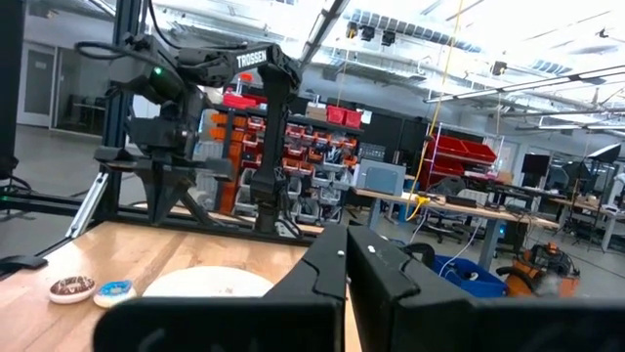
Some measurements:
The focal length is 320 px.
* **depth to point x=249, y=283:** 0.52 metres
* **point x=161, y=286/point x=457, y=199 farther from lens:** point x=457, y=199
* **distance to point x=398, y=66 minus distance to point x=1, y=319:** 4.11 metres
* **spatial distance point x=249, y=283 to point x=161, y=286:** 0.13 metres
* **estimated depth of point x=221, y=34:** 4.43 metres
